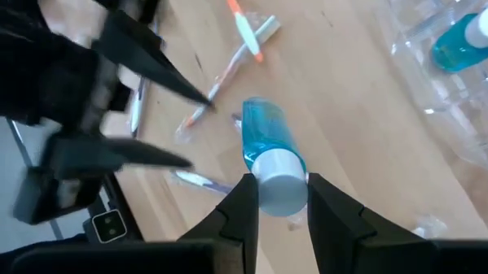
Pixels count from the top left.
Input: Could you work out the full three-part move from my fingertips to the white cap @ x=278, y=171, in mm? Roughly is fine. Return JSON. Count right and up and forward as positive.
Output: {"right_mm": -4, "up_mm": 11, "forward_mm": -8}
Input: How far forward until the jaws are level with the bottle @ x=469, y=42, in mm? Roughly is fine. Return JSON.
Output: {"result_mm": 107}
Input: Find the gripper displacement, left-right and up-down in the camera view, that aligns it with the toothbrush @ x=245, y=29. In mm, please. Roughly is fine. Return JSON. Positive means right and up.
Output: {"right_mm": -27, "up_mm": 70}
